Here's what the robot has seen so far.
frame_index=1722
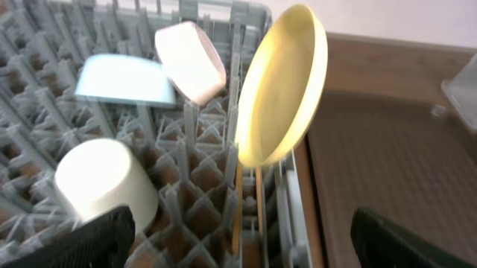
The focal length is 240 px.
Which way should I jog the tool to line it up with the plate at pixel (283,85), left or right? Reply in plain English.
I'm going with right.
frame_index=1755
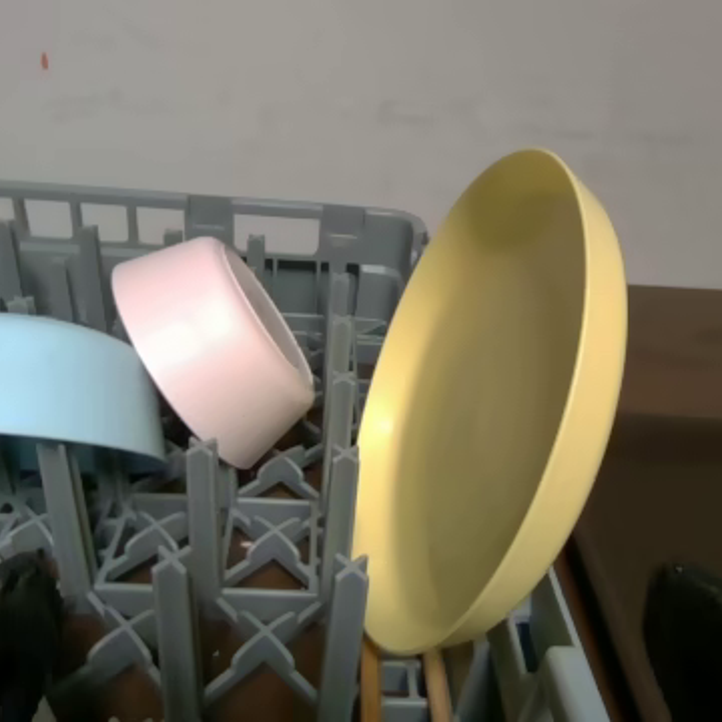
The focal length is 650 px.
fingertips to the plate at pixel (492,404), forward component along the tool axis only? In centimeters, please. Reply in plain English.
Roughly 15.5cm ahead of the tips.
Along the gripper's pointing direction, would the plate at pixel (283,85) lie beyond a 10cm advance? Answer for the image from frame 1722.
yes
